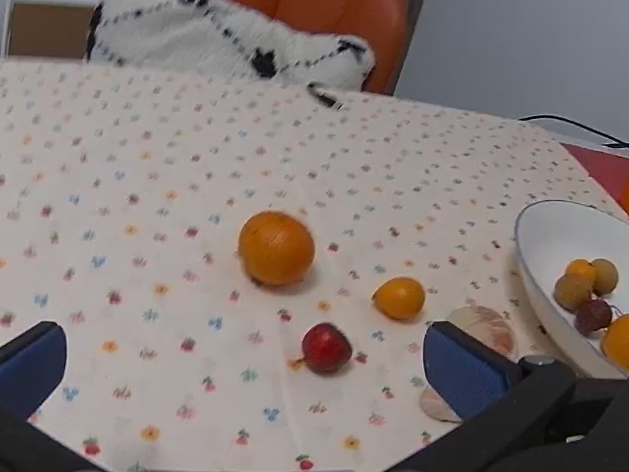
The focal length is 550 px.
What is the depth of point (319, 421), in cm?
23.0
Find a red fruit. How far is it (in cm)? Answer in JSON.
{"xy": [327, 350], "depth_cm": 24.6}
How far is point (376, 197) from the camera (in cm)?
40.2
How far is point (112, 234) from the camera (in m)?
0.31
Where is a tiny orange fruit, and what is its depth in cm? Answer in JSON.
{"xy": [400, 297], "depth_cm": 28.9}
